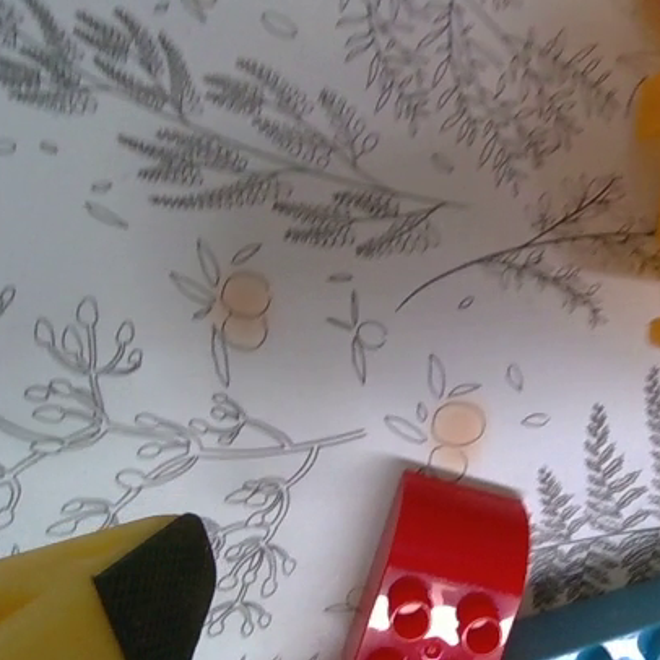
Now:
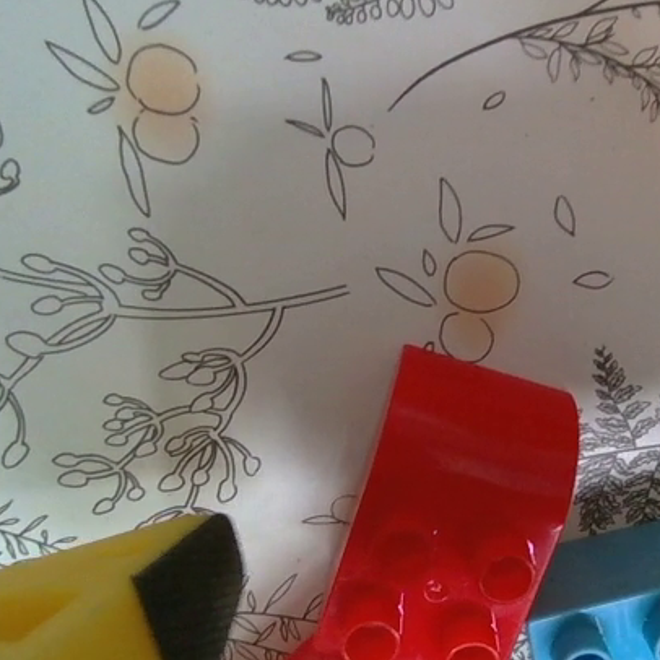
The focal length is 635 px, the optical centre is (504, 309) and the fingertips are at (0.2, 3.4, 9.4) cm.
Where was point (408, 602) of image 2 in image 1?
out of view
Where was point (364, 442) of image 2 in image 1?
[373, 546]
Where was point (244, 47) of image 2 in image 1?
[301, 273]
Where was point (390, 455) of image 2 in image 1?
[400, 550]
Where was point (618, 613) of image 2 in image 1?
out of view
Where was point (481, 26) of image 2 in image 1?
[457, 256]
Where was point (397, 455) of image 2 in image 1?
[404, 550]
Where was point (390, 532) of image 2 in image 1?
[400, 606]
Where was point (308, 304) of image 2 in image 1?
[336, 444]
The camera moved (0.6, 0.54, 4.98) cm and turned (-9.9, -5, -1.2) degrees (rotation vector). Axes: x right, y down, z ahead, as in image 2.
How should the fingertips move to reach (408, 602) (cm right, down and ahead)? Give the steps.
In image 1: out of view, so can't triangulate
Depth ≈ 9.9 cm
Right of the camera = (x - centre x) · depth / focal length = (408 - 504) · 9.9 / 635 = -1.5 cm
Down from the camera = (y - centre y) · depth / focal length = (602 - 309) · 9.9 / 635 = 4.6 cm
From the fingertips = (right, down, depth) - fingertips = (-1.5, 4.6, 9.9) - (0.2, 3.4, 9.4) = (-1.7, 1.2, 0.5) cm
Between the fingers? maybe
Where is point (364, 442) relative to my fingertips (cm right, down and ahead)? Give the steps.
In image 1: (373, 546)
Lens distortion: small
Corrected for the turn = (373, 546) rotated by (9.9, 5, 1.2) degrees = (431, 423)
Shift in x = 431 - 364 = 67 px
Pixels from centre = 431 - 504 = -73 px
Depth = (focal length · move right - pixels from centre · move ahead) / shift = (635 · 0.6 - (-73) · 4.98) / 67 = (381 - (-363.54)) / 67 = 744.54 / 67 = 11.1 cm
Right of the camera = (x - centre x) · depth / focal length = (364 - 504) · 11.1 / 635 = -2.4 cm
Down from the camera = (y - centre y) · depth / focal length = (442 - 309) · 11.1 / 635 = 2.3 cm
From the fingertips = (right, down, depth) - fingertips = (-2.4, 2.3, 11.1) - (0.2, 3.4, 9.4) = (-2.6, -1.1, 1.7) cm
Between the fingers? no
